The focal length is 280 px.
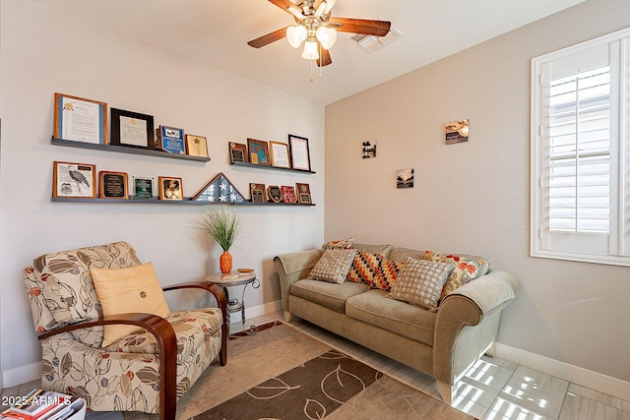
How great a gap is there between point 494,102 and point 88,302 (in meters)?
3.47

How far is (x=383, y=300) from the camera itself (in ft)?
7.69

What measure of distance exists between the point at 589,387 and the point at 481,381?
72cm

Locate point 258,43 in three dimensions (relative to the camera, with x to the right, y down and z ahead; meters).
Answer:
(-0.41, -1.20, 2.02)

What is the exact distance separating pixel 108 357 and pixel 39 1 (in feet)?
8.38

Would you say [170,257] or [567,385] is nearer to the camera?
[567,385]

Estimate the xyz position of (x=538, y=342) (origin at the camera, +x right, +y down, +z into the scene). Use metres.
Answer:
(1.78, 1.06, 2.22)

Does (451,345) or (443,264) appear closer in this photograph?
(451,345)

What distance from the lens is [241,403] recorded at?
5.93 feet

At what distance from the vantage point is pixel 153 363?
5.15 feet

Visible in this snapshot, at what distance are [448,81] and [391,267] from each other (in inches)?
76.0

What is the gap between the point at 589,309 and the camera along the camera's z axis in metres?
2.02

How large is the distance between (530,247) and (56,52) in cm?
404

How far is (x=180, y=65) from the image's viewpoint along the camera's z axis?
276 centimetres

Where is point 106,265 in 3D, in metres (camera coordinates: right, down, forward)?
(-1.48, 0.39, 1.99)

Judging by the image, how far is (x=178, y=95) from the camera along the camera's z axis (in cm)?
275

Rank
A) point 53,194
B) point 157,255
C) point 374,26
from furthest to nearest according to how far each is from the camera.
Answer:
point 157,255 > point 53,194 > point 374,26

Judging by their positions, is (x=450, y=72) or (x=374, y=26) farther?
(x=450, y=72)

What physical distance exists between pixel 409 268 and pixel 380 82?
7.22 feet

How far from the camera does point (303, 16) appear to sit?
175 cm

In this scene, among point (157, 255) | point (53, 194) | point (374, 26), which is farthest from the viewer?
point (157, 255)

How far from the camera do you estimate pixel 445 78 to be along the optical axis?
2.79 m

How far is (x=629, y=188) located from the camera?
1860mm
